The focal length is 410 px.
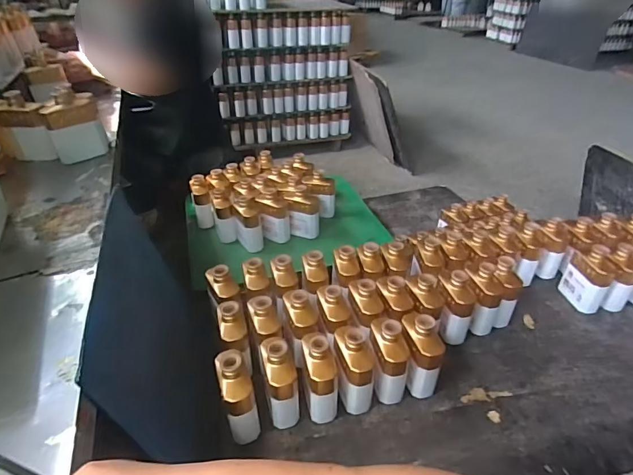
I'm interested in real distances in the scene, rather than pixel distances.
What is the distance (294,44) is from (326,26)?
0.644ft

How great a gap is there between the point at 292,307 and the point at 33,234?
0.515 meters

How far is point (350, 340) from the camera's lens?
2.532 feet

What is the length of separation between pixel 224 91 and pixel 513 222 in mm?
1584

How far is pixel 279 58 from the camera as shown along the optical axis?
87.45 inches

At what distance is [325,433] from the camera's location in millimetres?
787

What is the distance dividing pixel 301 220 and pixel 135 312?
650 millimetres

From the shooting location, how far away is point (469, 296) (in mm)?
939

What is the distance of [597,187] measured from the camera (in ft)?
4.474

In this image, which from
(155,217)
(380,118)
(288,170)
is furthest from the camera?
(380,118)

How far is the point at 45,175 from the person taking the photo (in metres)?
0.992

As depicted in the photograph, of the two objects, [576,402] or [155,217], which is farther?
[155,217]

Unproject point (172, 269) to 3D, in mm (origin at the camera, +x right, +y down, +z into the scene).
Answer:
(-601, 134, 1712)

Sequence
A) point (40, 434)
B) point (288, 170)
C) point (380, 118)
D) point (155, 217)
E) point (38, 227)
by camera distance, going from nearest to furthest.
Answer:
point (40, 434)
point (38, 227)
point (288, 170)
point (155, 217)
point (380, 118)

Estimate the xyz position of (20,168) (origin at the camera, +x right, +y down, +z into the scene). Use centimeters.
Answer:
(-70.7, -16.6, 98.3)

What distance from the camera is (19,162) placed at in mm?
988

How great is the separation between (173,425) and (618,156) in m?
1.441

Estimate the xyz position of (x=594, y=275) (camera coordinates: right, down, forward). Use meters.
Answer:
(0.721, 0.098, 1.051)

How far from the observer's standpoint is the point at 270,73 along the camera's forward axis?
2256 mm

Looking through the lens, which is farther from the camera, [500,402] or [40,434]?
[500,402]

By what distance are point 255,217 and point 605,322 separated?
3.253ft

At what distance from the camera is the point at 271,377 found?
28.99 inches
